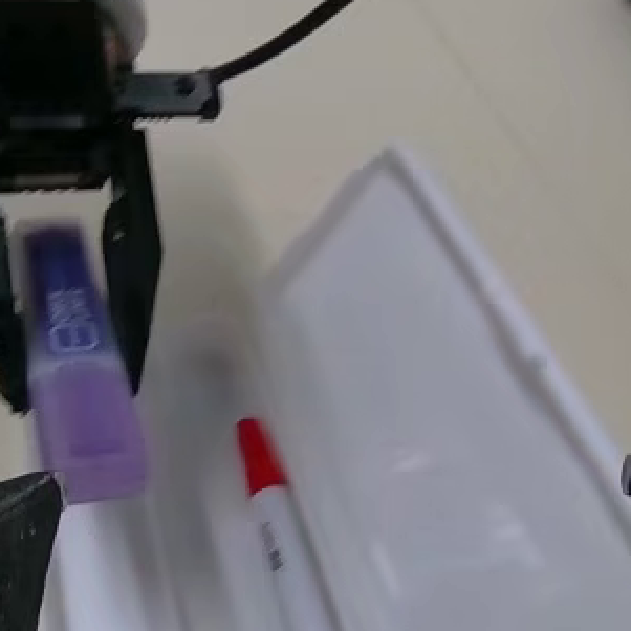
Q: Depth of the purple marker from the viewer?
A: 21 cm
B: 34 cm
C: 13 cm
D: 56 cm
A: A
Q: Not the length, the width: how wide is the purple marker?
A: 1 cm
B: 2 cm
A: B
